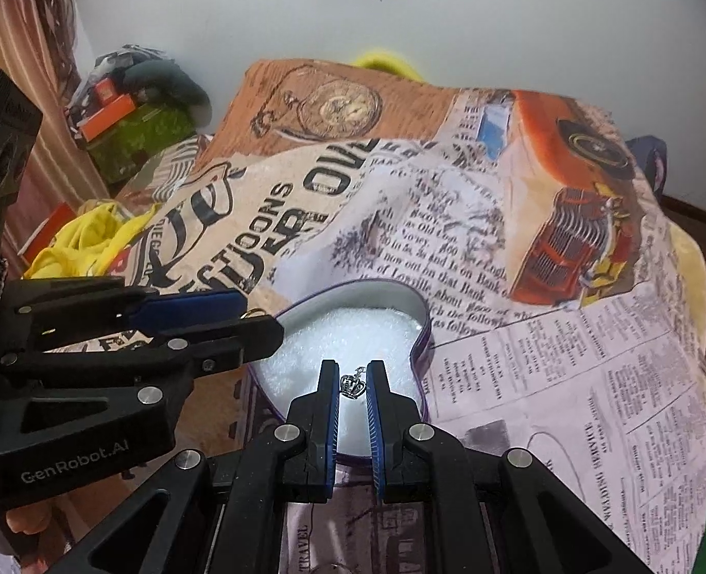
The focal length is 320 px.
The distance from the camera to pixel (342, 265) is two hundred thirteen millimetres.
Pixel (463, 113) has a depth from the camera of five hundred seven millimetres.
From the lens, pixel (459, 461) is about sixty-six millimetres away.
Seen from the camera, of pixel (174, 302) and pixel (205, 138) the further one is pixel (205, 138).
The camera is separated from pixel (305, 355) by one hundred sixty-seven millimetres.
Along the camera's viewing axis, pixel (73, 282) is one hundred twelve millimetres out.
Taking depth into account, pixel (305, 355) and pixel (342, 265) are seventy-one millimetres apart.
